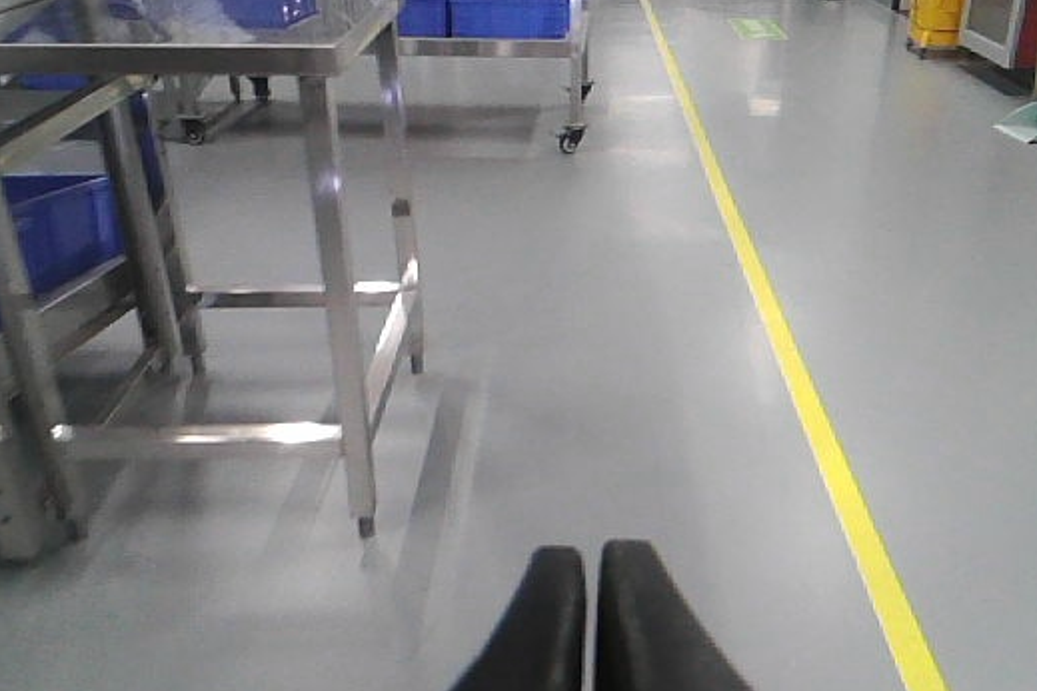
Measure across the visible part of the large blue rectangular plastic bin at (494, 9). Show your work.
Actual size ~ 41.6 cm
Edge pixels: (450, 9), (568, 9)
Apparent size = 568 - 450 = 118 px
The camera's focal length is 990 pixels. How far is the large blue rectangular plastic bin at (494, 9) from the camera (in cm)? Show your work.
Depth = focal length * actual size / apparent size = 990 * 41.6 / 118 = 349.0 cm
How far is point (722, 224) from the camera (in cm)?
298.2
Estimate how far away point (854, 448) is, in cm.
187.7
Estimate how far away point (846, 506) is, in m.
1.716
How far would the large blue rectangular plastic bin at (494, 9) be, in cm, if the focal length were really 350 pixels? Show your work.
Depth = focal length * actual size / apparent size = 350 * 41.6 / 118 = 123.4 cm
